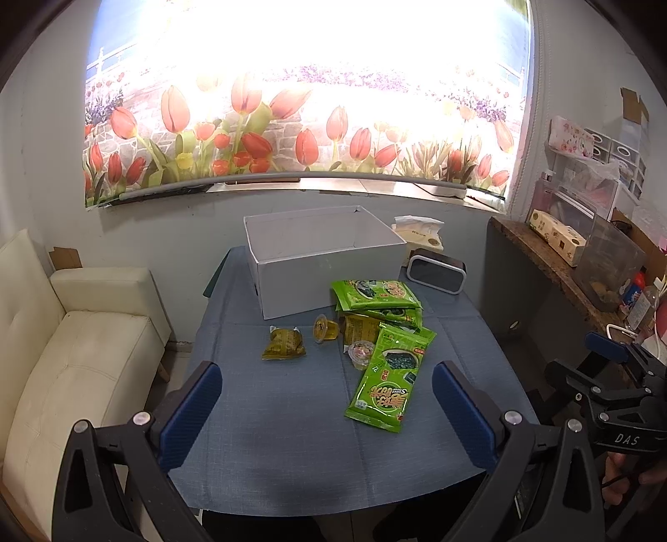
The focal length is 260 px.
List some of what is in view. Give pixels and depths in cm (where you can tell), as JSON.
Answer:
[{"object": "white box", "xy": [321, 259], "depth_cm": 42.1}, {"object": "clear jelly cup", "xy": [361, 352]}, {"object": "little amber jelly cup", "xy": [325, 328], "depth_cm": 39.5}, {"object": "small yellow-green pouch", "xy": [282, 344], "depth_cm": 37.3}, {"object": "tabletop", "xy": [267, 434], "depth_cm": 27.9}]

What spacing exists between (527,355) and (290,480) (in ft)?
5.062

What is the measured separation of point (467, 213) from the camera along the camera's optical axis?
74.8cm

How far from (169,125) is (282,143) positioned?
0.319m

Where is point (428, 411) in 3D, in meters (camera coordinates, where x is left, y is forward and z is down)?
(-0.141, 0.317, 0.176)

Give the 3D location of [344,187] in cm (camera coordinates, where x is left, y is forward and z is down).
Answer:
(-4.1, 71.3, -29.6)

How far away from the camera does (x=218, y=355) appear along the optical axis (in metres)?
0.367

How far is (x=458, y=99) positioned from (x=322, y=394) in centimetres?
82.8

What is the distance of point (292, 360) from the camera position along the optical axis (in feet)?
1.232

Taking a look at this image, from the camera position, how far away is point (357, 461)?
26.1 cm

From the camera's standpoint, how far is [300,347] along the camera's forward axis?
15.11 inches

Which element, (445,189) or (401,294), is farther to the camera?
(445,189)

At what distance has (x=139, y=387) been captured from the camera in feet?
2.082

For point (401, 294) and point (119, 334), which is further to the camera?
point (119, 334)

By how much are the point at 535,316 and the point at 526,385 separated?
40.8cm

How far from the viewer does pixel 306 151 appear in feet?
1.963

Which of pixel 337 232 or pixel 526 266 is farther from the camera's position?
pixel 526 266

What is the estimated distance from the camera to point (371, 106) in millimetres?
539
